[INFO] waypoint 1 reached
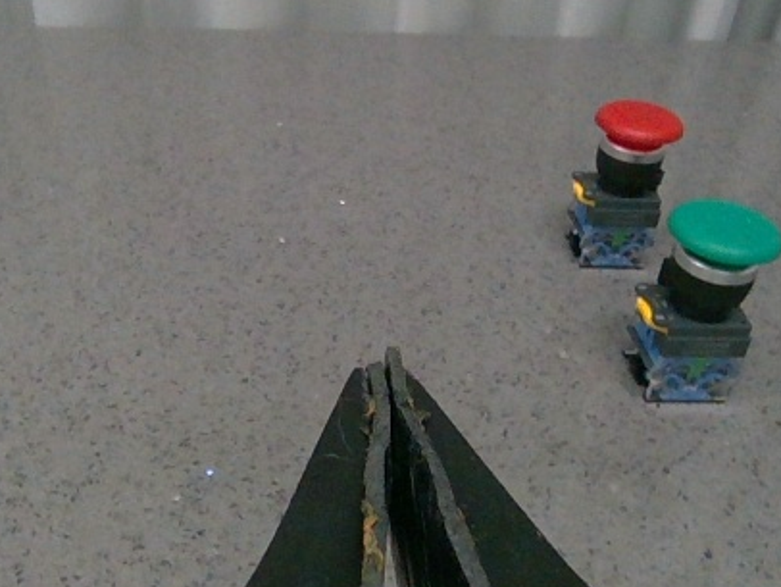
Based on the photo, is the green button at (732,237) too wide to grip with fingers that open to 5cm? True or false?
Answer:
False.
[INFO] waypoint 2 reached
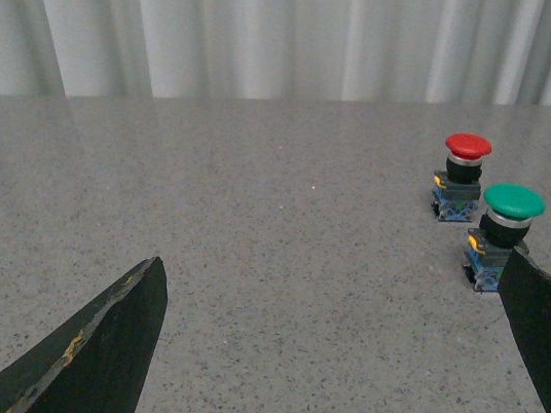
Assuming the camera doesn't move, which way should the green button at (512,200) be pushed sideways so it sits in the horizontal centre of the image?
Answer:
Left.
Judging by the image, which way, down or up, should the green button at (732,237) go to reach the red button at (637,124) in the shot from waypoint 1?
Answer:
Up.
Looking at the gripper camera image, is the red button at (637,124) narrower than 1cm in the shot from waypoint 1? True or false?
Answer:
False.
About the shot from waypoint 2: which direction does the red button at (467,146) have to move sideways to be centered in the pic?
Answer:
Left.
